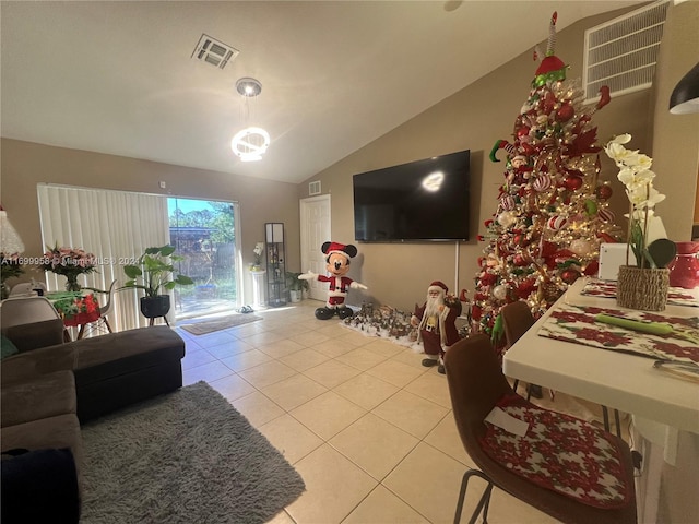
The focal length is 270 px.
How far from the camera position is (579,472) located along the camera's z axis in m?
0.78

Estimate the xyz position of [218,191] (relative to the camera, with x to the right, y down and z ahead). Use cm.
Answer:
(-205, -111, 429)

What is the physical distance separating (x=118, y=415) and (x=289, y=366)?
49.7 inches

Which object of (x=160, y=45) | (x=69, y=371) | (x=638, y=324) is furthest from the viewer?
(x=160, y=45)

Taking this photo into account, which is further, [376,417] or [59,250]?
[59,250]

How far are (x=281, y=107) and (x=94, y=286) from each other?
10.2 feet

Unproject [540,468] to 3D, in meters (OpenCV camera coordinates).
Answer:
(0.55, 0.60, 0.79)

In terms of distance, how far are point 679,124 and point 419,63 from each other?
196cm

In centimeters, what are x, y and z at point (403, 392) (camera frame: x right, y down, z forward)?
(43, 103, 217)

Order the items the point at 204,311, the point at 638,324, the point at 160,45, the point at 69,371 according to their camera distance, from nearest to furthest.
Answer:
the point at 638,324 → the point at 69,371 → the point at 160,45 → the point at 204,311

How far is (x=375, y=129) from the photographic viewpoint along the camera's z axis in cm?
374

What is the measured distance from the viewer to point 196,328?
148 inches

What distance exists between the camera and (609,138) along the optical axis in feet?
7.70

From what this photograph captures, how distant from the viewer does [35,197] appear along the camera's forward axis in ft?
9.62

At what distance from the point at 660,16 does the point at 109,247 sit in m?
5.72

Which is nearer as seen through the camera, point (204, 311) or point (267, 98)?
point (267, 98)

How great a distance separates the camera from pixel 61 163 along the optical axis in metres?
3.06

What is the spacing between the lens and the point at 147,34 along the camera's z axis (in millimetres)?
1993

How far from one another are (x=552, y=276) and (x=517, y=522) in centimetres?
149

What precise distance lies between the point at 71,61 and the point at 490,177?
384 centimetres

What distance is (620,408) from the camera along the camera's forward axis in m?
0.41

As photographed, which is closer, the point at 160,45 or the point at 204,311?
the point at 160,45

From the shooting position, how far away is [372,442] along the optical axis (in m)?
1.65
